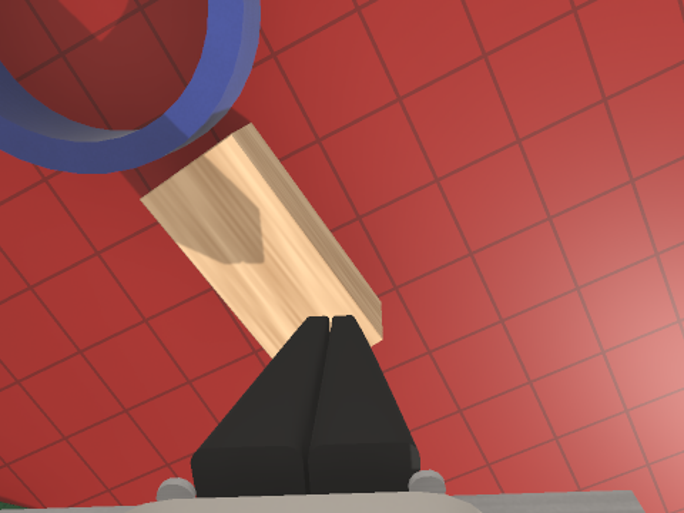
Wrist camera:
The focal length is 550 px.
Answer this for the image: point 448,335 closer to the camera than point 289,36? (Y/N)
N.
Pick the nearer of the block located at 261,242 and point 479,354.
It looks like the block located at 261,242 is nearer.
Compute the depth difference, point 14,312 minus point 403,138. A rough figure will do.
By about 3 centimetres.
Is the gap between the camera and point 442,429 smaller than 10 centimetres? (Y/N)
N.
